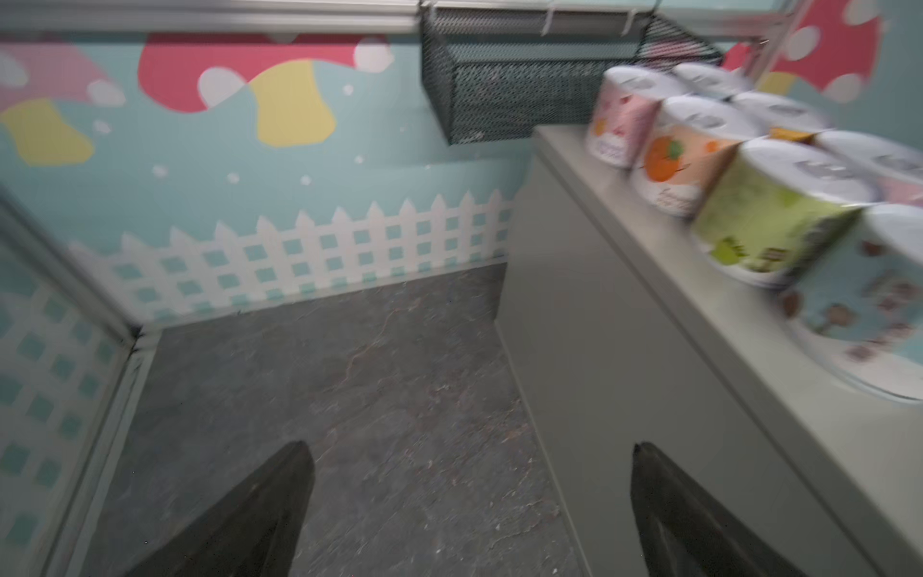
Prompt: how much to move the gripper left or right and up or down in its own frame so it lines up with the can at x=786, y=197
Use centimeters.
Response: 18.4 centimeters to the right, 4.4 centimeters up

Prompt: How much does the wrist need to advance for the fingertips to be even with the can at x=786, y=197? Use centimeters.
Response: around 12.0 centimeters

